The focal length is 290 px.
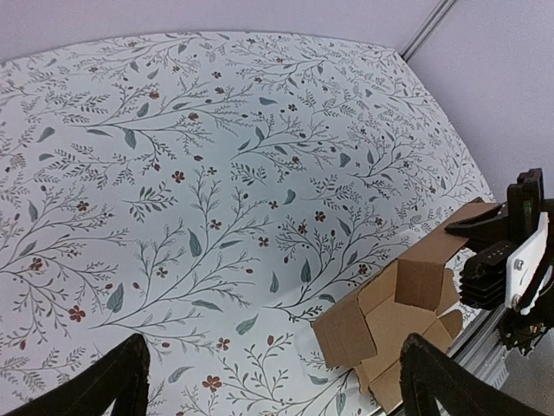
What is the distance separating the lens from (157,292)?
0.967ft

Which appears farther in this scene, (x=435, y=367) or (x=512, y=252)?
(x=512, y=252)

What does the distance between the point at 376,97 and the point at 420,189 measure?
228mm

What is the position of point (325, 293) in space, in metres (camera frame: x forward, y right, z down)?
(0.360, 0.065, 0.114)

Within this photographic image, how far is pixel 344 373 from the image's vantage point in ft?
1.04

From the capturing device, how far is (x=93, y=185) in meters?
0.32

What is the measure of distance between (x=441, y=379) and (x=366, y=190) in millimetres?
413

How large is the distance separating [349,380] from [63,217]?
0.40 metres

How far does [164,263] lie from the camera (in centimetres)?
31.1

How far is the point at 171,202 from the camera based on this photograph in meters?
0.34

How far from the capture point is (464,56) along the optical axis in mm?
645

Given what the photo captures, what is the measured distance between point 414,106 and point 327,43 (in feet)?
0.86

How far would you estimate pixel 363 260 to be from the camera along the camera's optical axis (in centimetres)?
40.0

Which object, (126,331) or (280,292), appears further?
(280,292)

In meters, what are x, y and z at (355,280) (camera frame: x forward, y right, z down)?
(0.382, 0.110, 0.104)

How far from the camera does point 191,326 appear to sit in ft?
0.96

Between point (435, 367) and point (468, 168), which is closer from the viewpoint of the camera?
point (435, 367)

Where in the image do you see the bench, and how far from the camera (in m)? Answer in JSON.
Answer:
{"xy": [174, 130], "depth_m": 0.390}
